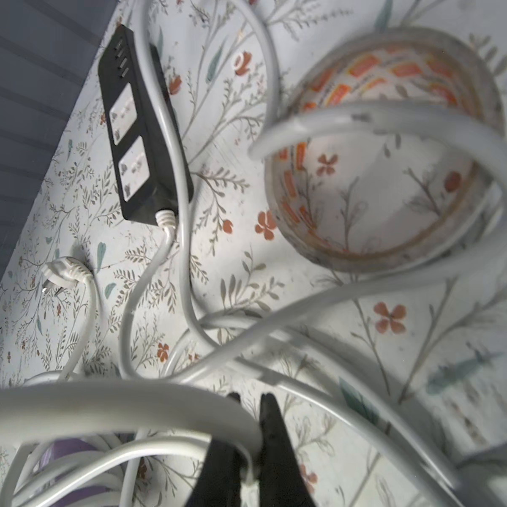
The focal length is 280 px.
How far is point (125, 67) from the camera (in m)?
0.227
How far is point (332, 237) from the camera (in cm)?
14.3
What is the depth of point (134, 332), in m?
0.246
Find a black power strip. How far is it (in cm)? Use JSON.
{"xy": [144, 171], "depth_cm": 19.8}
